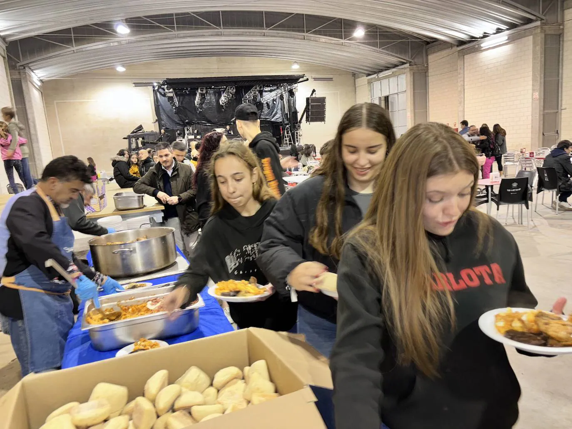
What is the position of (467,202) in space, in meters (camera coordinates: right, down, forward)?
(0.38, -0.02, 0.86)

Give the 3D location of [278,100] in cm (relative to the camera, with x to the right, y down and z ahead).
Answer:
(-26, -386, 1380)

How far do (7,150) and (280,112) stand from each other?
916 centimetres

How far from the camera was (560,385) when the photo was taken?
2.41m

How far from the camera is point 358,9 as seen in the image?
10516mm

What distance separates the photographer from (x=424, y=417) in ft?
2.88

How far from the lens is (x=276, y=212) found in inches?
57.4

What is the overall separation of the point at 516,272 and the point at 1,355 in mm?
3730

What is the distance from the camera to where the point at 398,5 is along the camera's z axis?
9.95 m

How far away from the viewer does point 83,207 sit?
9.98ft

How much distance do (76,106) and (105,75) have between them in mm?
1590

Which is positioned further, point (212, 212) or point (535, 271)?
point (535, 271)

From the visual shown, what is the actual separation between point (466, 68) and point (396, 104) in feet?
11.2

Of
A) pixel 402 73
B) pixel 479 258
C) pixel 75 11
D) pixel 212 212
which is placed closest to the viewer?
pixel 479 258

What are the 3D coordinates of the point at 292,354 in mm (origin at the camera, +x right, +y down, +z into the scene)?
(15, 356, 1039)

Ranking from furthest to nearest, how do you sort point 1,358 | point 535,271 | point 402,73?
point 402,73 → point 535,271 → point 1,358

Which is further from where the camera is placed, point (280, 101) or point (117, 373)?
point (280, 101)

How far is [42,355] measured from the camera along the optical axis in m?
1.87

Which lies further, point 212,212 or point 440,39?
point 440,39

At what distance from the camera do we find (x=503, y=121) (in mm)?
11914

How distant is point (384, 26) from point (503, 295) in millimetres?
14522

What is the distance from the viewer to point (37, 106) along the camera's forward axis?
13336 mm

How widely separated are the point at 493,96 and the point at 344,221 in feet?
41.8
